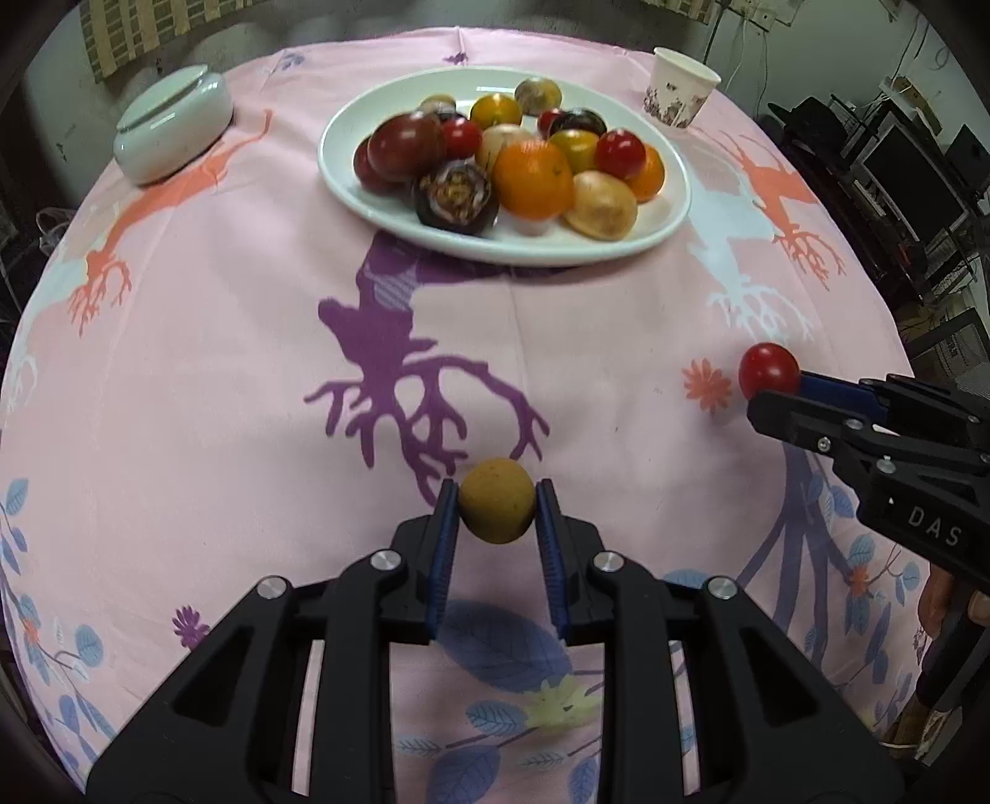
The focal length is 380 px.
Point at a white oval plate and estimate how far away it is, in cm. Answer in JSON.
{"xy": [541, 249], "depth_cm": 16.3}
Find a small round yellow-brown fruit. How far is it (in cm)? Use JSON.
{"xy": [496, 498], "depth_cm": 11.0}
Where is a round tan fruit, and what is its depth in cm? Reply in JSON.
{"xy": [603, 213], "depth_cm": 18.6}
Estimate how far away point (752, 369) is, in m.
0.129
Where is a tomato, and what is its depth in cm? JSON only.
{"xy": [768, 367], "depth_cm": 12.4}
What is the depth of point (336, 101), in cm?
25.6
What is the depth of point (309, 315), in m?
0.176
